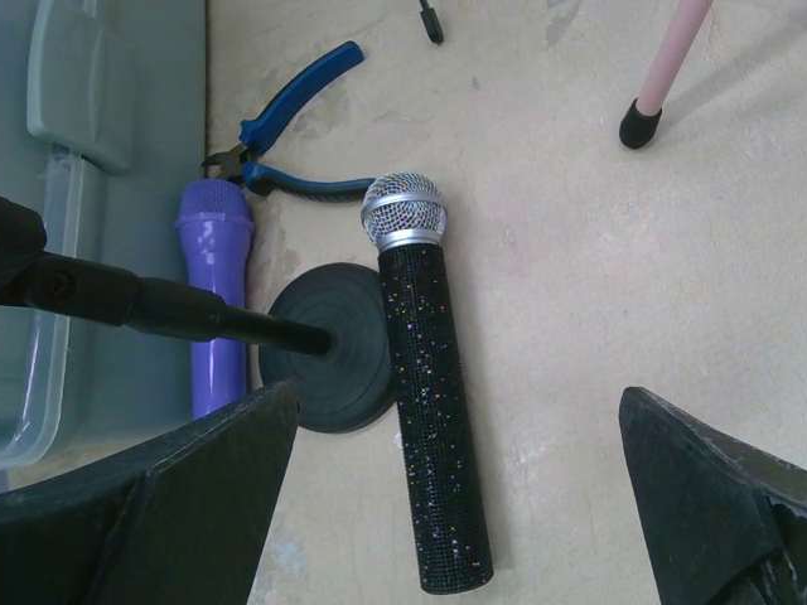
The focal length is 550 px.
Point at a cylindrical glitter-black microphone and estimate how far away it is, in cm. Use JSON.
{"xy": [405, 217], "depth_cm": 30.8}
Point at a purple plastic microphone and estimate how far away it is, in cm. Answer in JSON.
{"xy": [216, 226], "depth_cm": 35.8}
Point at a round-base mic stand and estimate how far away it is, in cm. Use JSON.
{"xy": [319, 337], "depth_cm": 33.0}
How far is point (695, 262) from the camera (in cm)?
29.5
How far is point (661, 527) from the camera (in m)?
0.113
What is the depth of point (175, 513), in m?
0.089
